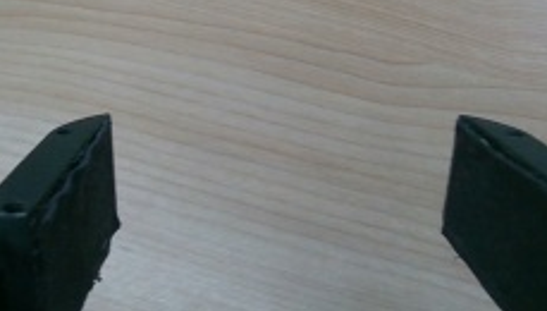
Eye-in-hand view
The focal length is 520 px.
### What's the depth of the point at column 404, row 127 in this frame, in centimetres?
Looks like 17.3cm.

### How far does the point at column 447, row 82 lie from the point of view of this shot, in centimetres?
Close to 18.2cm.

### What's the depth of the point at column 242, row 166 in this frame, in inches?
6.5in from the camera.

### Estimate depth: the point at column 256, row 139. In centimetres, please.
Depth: 17.0cm.

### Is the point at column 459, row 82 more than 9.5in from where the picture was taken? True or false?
false

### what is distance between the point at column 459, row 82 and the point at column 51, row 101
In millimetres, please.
143mm or so.

